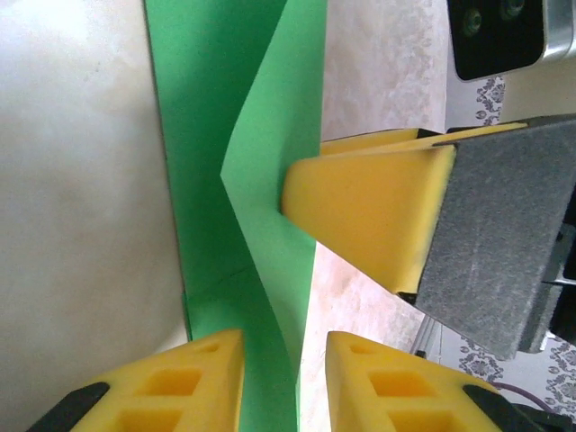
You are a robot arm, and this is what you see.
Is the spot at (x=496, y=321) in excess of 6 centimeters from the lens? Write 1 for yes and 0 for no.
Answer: 1
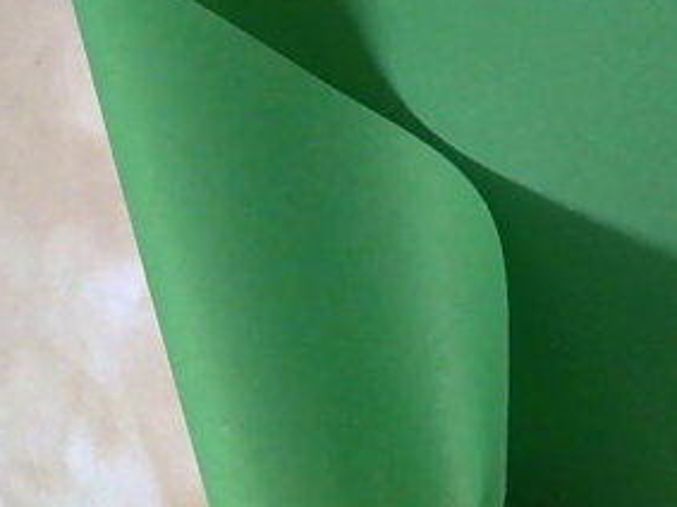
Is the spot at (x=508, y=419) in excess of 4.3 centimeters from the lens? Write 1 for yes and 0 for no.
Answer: 1
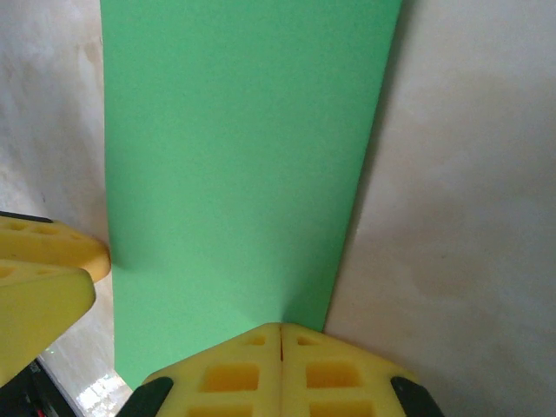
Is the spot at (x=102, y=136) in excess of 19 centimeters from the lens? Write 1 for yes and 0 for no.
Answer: 0
